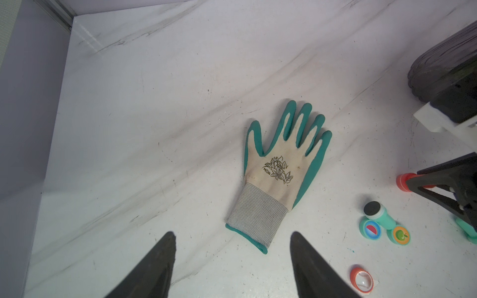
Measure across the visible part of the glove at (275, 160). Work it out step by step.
Actual size ≈ 22.4 cm
Opposite edges: (234, 231), (310, 104)
Size in the image = √((310 - 234)² + (231 - 104)²) = 148 px
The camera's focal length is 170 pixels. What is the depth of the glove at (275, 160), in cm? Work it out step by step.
Depth = focal length × actual size / size in the image = 170 × 22.4 / 148 = 25.7 cm
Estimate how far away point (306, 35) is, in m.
0.338
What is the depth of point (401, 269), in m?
0.234
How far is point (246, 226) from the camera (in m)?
0.247
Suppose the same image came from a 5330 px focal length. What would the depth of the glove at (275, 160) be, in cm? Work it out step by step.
Depth = focal length × actual size / size in the image = 5330 × 22.4 / 148 = 806.7 cm
